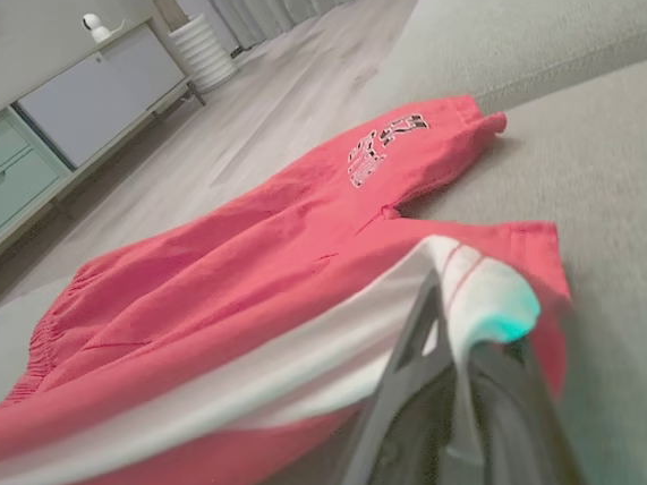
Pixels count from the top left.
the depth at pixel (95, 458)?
That's 8.0 in.

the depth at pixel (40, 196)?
That's 92.7 in.

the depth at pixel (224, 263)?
That's 11.9 in.

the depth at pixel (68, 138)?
That's 97.9 in.

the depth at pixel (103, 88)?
That's 105.5 in.

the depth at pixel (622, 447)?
That's 5.5 in.

